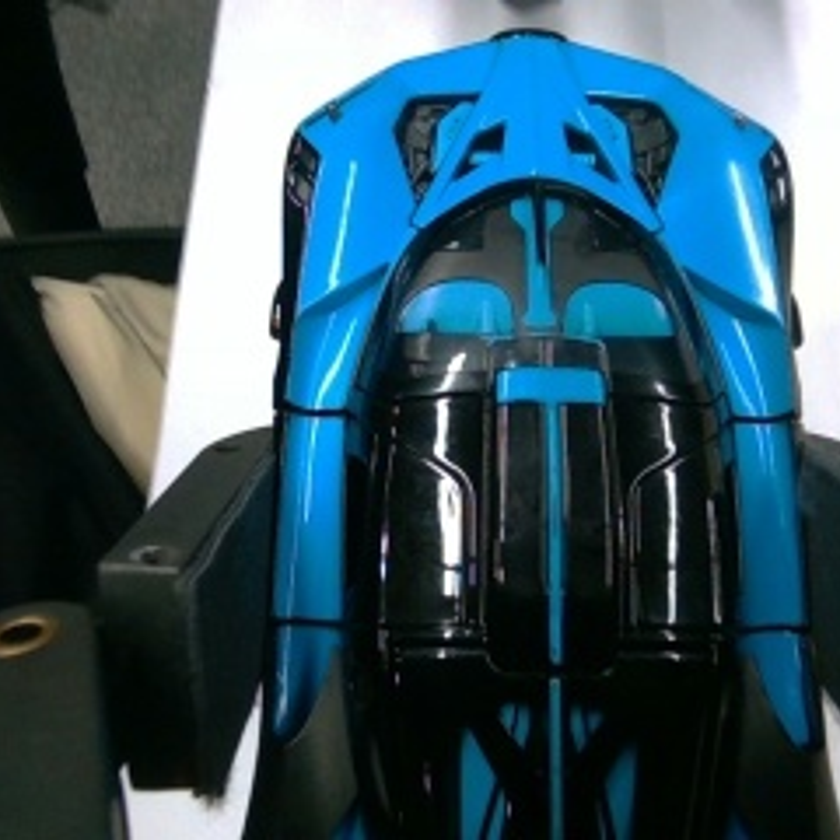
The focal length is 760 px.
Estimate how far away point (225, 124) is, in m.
0.250
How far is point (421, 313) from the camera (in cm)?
8.7
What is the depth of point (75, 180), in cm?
47.8
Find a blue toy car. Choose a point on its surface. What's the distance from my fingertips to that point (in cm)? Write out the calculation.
Where the fingertips would meet: at (514, 464), depth ≈ 11.2 cm
Blue toy car: at (540, 568), depth ≈ 7.6 cm
Forward = object depth − fingertip depth = 7.6 − 11.2 = -3.6 cm
Right of the fingertips ≈ 0.0 cm
Down from the fingertips ≈ 0.8 cm
Straight-line distance = √(forward² + right² + down²) = √((-3.6)² + 0.0² + 0.8²) = 3.7 cm
